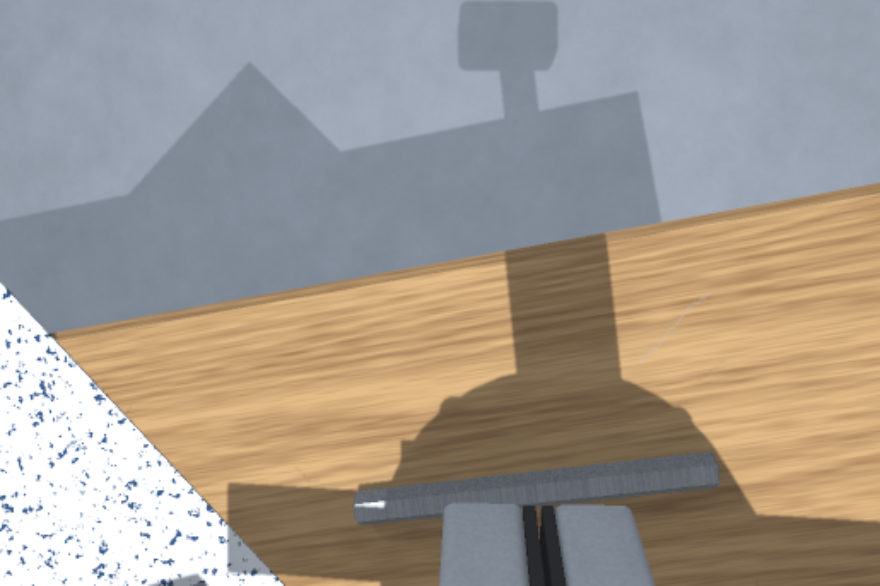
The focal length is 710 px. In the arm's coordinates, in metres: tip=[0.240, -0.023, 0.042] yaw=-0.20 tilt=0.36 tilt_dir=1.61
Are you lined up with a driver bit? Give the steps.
Driver bit: at (540, 487)
Spot straight below the gripper: (536, 491)
Offset right in the image ≈ 0.001 m
Offset up in the image ≈ 0.001 m
Image right, in the arm's axes = (cos(yaw), sin(yaw)) = (cos(-0.20), sin(-0.20)) = (0.980, -0.199)
Image up, in the arm's axes = (-sin(yaw), cos(yaw)) = (0.199, 0.980)
Move = offset right × image right + offset up × image up = 0.001 × (0.980, -0.199) + 0.001 × (0.199, 0.980) = (0.001, 0.001) m
New position = tip + move = (0.240, -0.023) + (0.001, 0.001) = (0.241, -0.022) m
Distance to move = √(0.001² + 0.001²) = 0.001 m
Lined up (within 0.02 m)? 0.001 < 0.02, so yes
